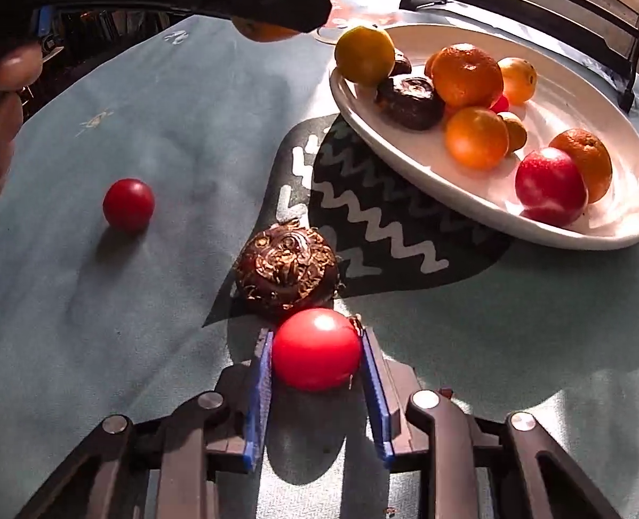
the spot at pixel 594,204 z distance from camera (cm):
15.3
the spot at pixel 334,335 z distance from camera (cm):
10.7
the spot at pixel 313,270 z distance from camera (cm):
12.8
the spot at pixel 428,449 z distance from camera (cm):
6.5
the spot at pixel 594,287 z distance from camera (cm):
12.9
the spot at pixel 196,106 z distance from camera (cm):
23.4
